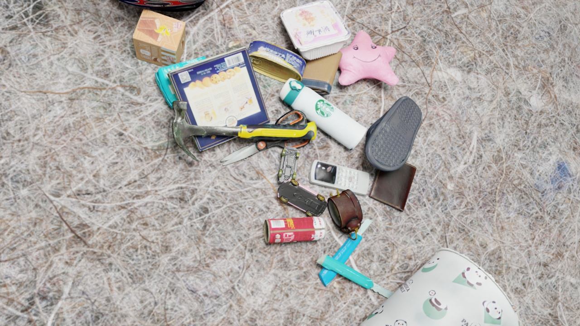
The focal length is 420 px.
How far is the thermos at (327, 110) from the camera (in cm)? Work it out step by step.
Edges: (283, 86), (360, 140)
Physical size parallel to the image plane ≈ 22.9 cm
Size in the image = √((360 − 283)² + (140 − 86)²) = 94 px
Depth = focal length × physical size / size in the image = 420 × 22.9 / 94 = 102.3 cm
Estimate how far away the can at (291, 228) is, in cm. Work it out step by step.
Edges: (264, 231), (325, 227)
Physical size parallel to the image plane ≈ 13.6 cm
Size in the image = √((325 − 264)² + (231 − 227)²) = 61 px
Depth = focal length × physical size / size in the image = 420 × 13.6 / 61 = 93.6 cm
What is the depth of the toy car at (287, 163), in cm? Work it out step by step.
Edges: (289, 146), (283, 182)
Physical size parallel to the image plane ≈ 8.6 cm
Size in the image = √((289 − 283)² + (182 − 146)²) = 36 px
Depth = focal length × physical size / size in the image = 420 × 8.6 / 36 = 100.3 cm
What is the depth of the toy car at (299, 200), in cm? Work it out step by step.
Edges: (279, 185), (324, 210)
Physical size parallel to the image plane ≈ 11.8 cm
Size in the image = √((324 − 279)² + (210 − 185)²) = 51 px
Depth = focal length × physical size / size in the image = 420 × 11.8 / 51 = 97.2 cm
